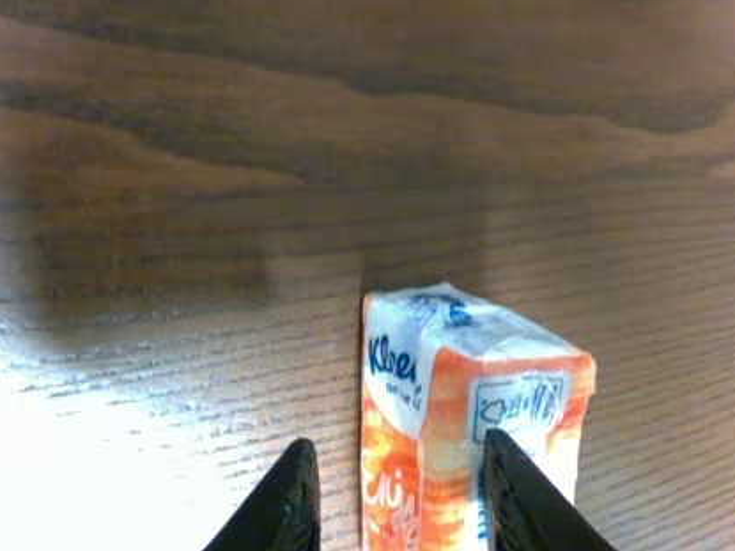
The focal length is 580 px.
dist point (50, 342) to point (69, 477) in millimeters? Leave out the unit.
29

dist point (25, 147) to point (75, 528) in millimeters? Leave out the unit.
77

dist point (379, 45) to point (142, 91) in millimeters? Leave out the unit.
51

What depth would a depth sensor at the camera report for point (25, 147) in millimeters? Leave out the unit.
104

